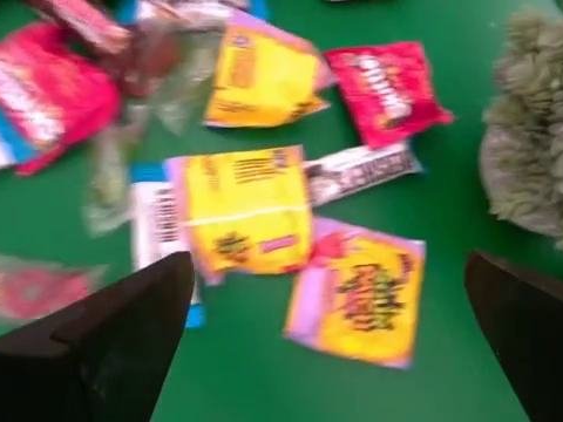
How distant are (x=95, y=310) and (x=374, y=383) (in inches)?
7.71

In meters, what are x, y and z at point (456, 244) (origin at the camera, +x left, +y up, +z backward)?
(-0.116, -0.022, -0.249)

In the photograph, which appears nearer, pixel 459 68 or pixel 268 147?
pixel 268 147

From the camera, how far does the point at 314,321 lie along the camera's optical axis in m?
0.223

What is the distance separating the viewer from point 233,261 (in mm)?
219

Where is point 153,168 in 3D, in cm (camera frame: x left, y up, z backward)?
(7.5, 2.5, -22.5)

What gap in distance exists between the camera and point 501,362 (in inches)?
3.57

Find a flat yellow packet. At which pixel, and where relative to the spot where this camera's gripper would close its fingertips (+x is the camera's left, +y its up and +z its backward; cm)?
(241, 211), offset (3.6, 1.8, -10.8)

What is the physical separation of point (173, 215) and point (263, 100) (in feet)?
0.283

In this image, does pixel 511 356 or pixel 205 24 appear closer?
pixel 511 356

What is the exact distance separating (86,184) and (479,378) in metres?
0.264

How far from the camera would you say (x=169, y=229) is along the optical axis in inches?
8.37

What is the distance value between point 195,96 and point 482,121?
20.2 cm

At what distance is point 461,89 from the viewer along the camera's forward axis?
27.3cm

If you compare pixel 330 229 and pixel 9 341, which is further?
pixel 330 229

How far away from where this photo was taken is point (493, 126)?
0.717 feet

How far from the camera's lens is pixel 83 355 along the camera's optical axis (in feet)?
0.201

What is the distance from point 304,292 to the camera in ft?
0.739
